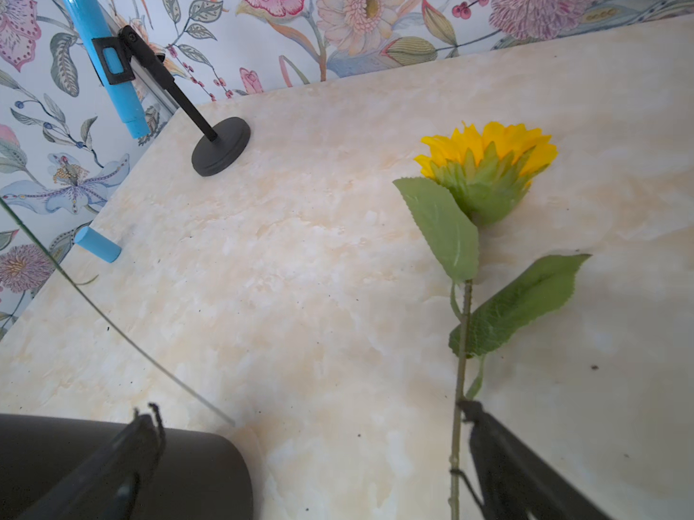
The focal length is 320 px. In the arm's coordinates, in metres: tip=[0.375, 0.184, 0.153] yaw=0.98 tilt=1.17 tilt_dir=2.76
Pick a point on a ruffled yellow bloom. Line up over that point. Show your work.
Ruffled yellow bloom: pixel (486, 165)
Where the gripper would land: (415, 482)
Gap right in the image ≈ 0.088 m
Gap up in the image ≈ 0.147 m
Image right, in the arm's axes = (cos(yaw), sin(yaw)) = (cos(0.98), sin(0.98)) = (0.557, 0.830)
Image up, in the arm's axes = (-sin(yaw), cos(yaw)) = (-0.830, 0.557)
Move = gap right × image right + gap up × image up = 0.088 × (0.557, 0.830) + 0.147 × (-0.830, 0.557) = (-0.073, 0.155) m
Goal = tip + move = (0.375, 0.184) + (-0.073, 0.155) = (0.302, 0.339) m
Length of the move = √((-0.073)² + 0.155²) = 0.171 m
Lined up to begin with (within 0.02 m)? 0.171 ≥ 0.02, so no
